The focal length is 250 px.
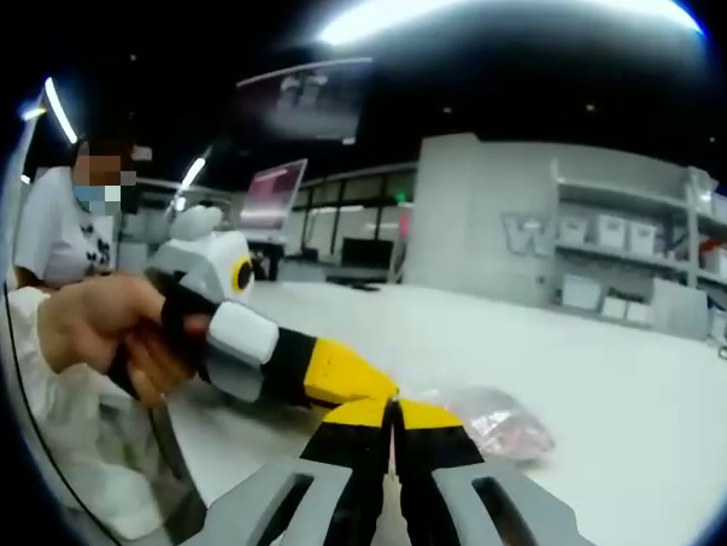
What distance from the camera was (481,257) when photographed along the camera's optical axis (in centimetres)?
267.3

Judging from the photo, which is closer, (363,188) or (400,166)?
(400,166)

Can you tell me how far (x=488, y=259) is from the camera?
2.62 metres

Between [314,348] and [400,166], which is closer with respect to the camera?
[314,348]

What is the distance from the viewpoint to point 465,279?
2.77 meters

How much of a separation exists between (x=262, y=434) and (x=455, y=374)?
0.20 metres

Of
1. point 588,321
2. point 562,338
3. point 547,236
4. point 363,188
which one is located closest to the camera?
point 562,338

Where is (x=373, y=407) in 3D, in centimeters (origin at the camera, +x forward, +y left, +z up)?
(9.5, -0.3, -5.5)

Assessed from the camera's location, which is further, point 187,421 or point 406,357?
point 406,357

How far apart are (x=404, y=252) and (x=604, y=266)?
241.6cm

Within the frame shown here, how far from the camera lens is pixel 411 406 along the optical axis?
3.73 inches

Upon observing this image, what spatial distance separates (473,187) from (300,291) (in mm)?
2760

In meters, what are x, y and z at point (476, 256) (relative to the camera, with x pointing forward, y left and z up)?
(2.707, -1.282, 0.199)

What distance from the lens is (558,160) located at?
2.10 meters

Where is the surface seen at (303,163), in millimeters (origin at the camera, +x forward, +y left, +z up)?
(705, 185, 328)

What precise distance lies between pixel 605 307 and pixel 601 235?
677mm

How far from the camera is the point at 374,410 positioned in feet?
0.30

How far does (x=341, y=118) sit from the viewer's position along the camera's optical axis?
664 millimetres

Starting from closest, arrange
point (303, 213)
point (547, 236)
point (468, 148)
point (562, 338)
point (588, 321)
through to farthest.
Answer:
point (562, 338) < point (588, 321) < point (547, 236) < point (468, 148) < point (303, 213)

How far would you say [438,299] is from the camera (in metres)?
0.88

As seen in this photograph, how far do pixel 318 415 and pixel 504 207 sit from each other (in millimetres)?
2999

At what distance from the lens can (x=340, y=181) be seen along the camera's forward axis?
15.836 feet

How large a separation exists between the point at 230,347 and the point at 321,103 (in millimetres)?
810
